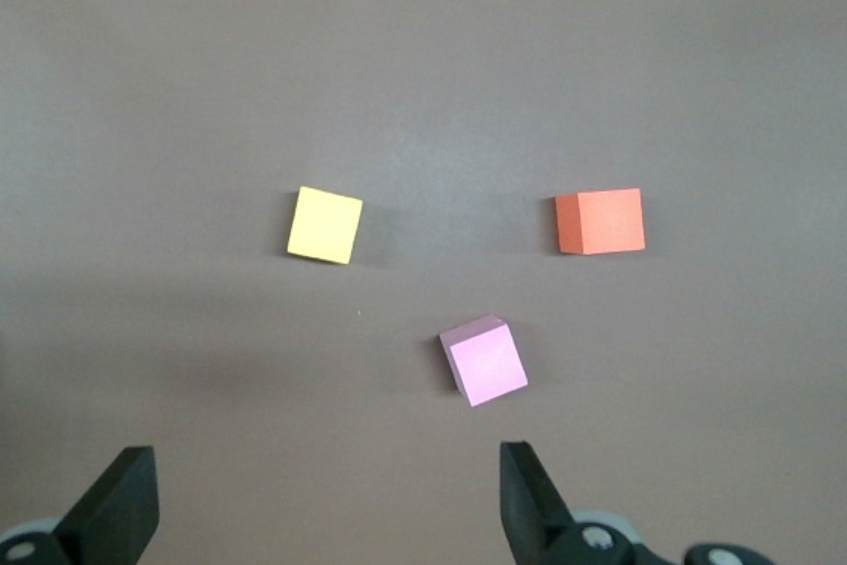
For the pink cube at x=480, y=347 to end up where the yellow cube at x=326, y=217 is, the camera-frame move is 14 centimeters left, 12 centimeters up and 1 centimeter back.
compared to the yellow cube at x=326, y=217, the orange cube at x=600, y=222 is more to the right in this shot.
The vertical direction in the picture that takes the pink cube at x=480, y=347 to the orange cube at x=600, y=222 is up.
